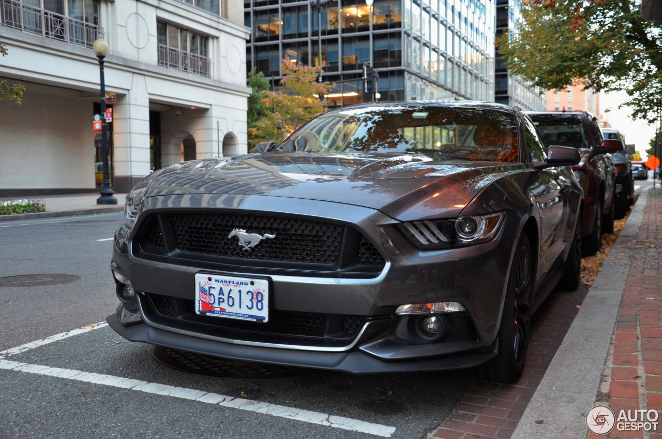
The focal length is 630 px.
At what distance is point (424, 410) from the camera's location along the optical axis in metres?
2.99

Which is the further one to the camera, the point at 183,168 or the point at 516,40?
the point at 516,40

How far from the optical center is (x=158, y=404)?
9.79ft

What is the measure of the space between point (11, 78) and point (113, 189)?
22.1 feet

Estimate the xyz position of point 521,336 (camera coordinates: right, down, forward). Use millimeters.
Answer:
(1030, 633, 3414)

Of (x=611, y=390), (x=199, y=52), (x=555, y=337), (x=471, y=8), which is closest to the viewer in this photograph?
(x=611, y=390)

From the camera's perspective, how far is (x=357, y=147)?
430 cm

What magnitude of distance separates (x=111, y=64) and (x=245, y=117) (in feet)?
32.3

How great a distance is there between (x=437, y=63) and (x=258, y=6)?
57.3 ft

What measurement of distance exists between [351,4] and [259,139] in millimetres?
17477

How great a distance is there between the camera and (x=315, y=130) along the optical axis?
15.5 feet

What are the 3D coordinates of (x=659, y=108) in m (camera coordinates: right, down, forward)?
(11.75, -3.95, 22.62)

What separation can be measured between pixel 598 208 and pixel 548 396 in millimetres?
5284

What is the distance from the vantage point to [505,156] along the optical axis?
13.8ft

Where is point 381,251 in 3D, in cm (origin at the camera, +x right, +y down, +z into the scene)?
(22, 14, 270)

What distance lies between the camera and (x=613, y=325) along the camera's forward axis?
14.4ft

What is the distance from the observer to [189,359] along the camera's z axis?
144 inches

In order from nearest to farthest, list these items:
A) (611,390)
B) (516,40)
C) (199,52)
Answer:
1. (611,390)
2. (516,40)
3. (199,52)

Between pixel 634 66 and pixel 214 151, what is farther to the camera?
pixel 214 151

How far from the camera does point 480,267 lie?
9.19 feet

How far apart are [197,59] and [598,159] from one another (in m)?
25.6

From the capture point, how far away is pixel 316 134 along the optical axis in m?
4.63

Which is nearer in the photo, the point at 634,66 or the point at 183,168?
the point at 183,168
